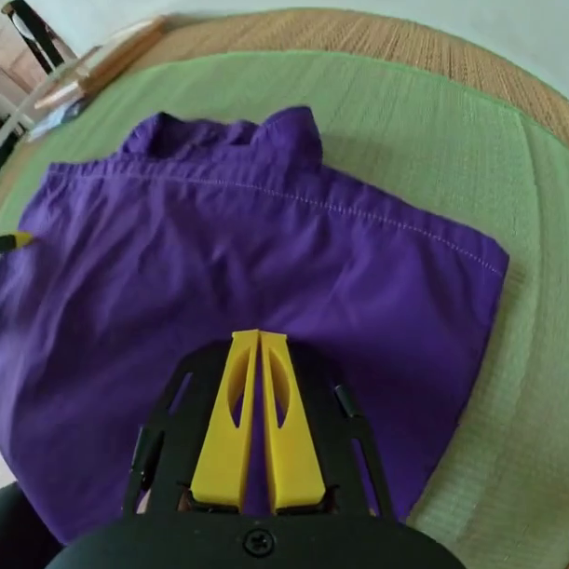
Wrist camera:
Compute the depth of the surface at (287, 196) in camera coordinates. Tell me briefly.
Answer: Close to 27.7 cm.
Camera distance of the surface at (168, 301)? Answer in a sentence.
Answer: It's about 26.6 cm away.
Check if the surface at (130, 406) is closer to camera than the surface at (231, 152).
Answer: yep
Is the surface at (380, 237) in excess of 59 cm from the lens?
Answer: nope
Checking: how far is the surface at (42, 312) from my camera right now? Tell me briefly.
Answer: Somewhere near 28.7 cm.
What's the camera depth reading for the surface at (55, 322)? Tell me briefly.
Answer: Somewhere near 26.7 cm.
